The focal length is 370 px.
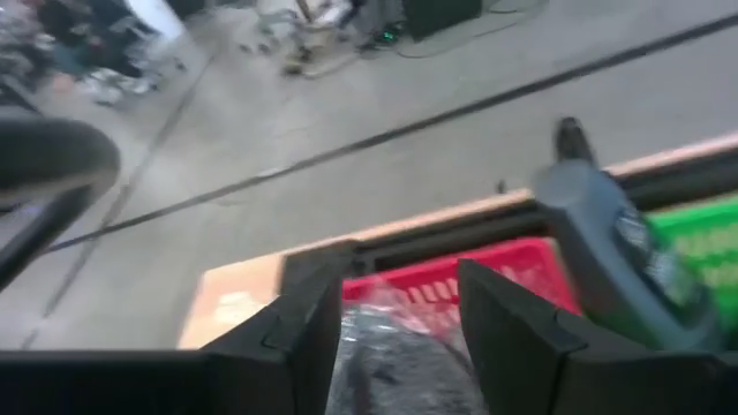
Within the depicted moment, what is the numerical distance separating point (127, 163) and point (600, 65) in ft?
11.487

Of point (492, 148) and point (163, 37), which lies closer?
point (492, 148)

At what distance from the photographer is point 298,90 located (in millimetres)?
2793

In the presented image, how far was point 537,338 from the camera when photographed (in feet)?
0.211

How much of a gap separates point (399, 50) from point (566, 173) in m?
2.659

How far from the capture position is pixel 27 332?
2070 mm

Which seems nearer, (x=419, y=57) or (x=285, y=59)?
(x=419, y=57)

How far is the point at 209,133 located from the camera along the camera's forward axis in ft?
9.585

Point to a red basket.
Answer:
(429, 276)

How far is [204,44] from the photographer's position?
4.841 metres

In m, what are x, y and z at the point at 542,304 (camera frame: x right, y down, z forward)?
(0.035, 0.019, 0.076)

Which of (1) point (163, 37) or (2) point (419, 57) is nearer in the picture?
(2) point (419, 57)

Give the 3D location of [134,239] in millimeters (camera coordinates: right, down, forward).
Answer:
(-1461, 175, 2284)

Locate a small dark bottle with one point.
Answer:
(623,259)

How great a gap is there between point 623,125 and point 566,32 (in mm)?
808

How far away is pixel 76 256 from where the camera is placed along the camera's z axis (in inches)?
96.09

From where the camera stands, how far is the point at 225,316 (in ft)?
0.981

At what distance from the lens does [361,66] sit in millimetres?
2636

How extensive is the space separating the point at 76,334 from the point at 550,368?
8.019 feet
